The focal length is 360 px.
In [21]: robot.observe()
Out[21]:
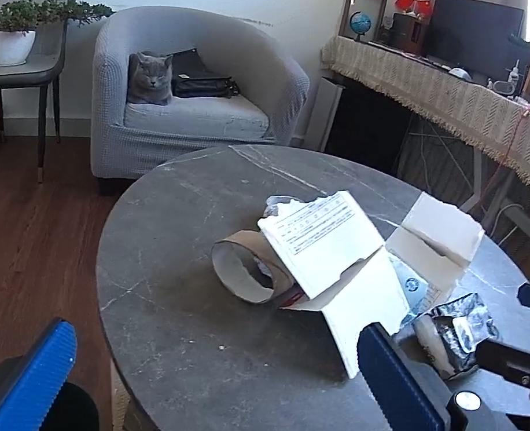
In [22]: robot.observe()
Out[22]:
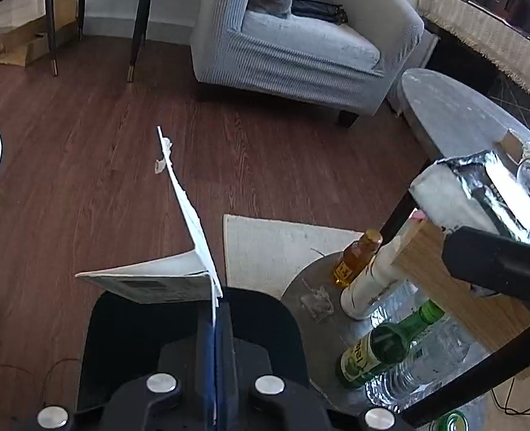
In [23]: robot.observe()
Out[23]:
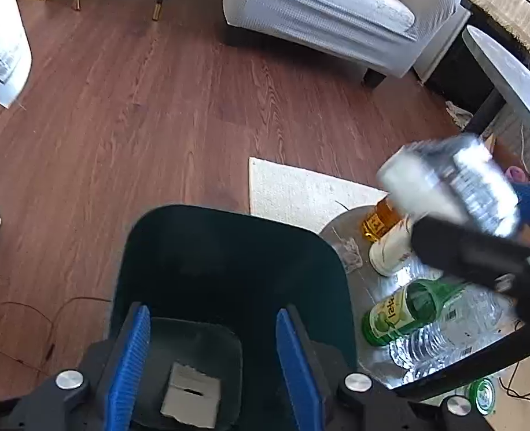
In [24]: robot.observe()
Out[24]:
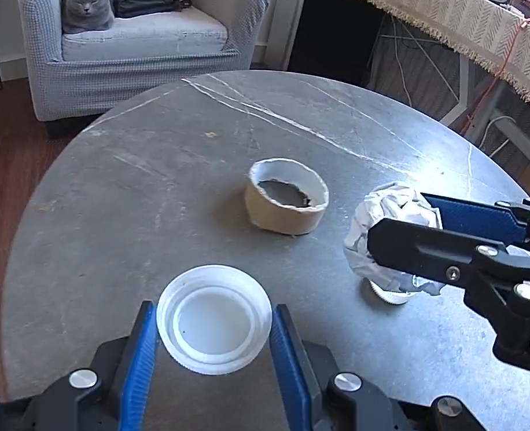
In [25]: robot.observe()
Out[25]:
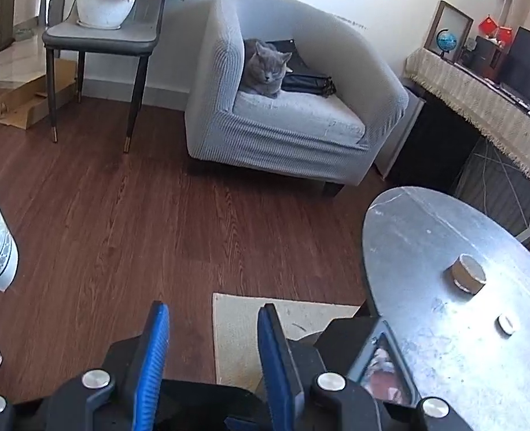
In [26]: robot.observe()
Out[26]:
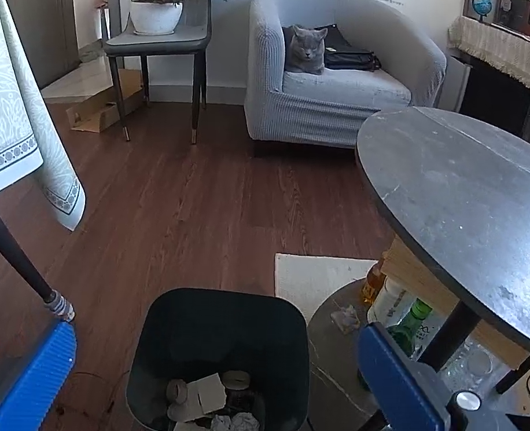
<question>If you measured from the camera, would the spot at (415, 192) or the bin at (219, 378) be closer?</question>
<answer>The spot at (415, 192)</answer>
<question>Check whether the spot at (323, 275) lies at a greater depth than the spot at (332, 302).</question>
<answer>Yes</answer>
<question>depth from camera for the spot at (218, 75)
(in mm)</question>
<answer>1718 millimetres</answer>
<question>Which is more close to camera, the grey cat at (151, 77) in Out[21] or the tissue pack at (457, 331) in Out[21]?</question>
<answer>The tissue pack</answer>
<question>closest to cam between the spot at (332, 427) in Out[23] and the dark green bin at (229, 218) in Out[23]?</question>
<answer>The spot at (332, 427) in Out[23]</answer>
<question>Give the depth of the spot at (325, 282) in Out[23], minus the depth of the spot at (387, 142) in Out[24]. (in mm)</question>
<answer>59 millimetres</answer>
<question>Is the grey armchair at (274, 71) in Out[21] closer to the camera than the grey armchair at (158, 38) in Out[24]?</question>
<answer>No</answer>
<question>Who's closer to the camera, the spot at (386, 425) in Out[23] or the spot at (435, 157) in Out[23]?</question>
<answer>The spot at (386, 425) in Out[23]</answer>
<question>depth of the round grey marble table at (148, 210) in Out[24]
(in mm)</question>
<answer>193 millimetres</answer>
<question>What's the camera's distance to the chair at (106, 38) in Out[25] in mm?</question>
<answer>997 millimetres</answer>
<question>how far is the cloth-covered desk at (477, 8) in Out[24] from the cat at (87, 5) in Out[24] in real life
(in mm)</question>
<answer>1011 millimetres</answer>
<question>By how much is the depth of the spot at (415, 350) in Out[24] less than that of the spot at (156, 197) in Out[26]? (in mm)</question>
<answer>960 millimetres</answer>
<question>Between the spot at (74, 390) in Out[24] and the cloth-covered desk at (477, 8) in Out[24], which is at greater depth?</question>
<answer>The cloth-covered desk at (477, 8) in Out[24]</answer>
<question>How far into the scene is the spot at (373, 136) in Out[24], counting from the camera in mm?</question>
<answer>319 millimetres</answer>
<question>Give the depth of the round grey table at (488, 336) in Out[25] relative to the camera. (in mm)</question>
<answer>318 millimetres</answer>
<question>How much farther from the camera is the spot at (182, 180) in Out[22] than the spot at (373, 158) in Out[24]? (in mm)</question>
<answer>597 millimetres</answer>
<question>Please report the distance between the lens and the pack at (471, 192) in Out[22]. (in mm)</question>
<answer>110 millimetres</answer>
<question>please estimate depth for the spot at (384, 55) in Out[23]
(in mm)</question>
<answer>1090 millimetres</answer>
